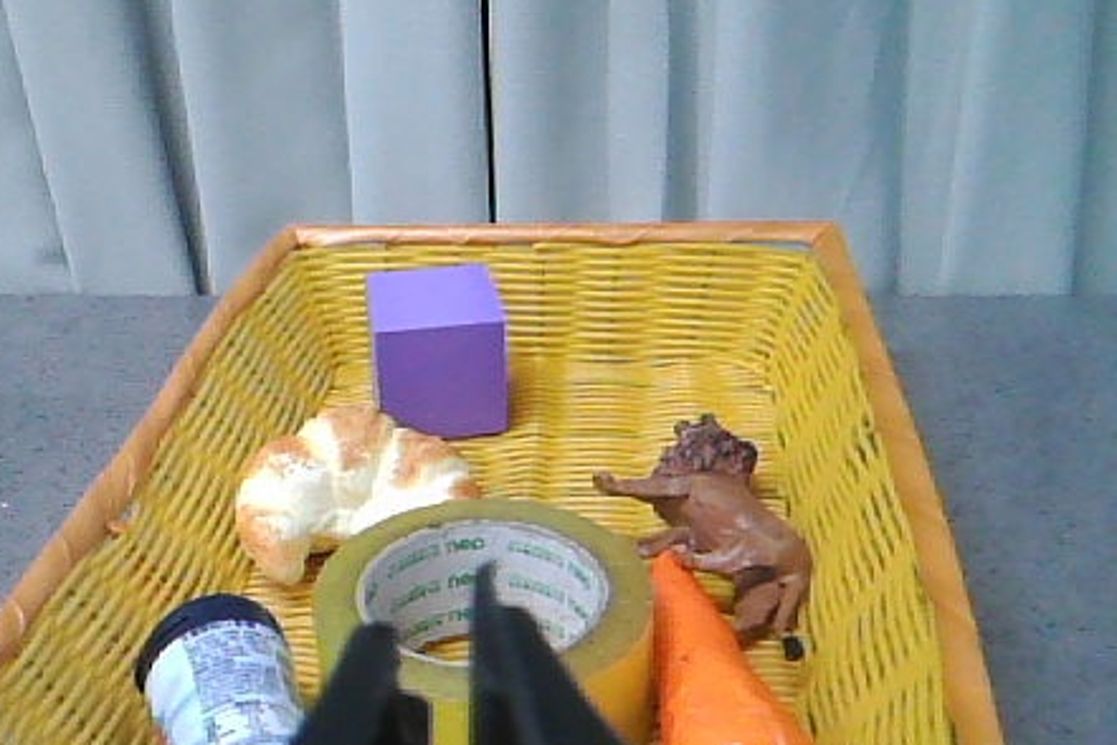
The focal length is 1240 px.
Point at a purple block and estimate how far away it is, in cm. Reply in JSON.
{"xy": [434, 345], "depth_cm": 55.3}
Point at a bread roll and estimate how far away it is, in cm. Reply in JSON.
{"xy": [338, 482], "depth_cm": 49.7}
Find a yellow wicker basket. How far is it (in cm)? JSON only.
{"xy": [897, 447], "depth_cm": 44.0}
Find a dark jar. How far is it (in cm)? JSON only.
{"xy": [224, 695], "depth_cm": 36.7}
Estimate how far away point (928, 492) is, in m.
0.414
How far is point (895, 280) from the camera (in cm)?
74.7
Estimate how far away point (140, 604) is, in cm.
44.9
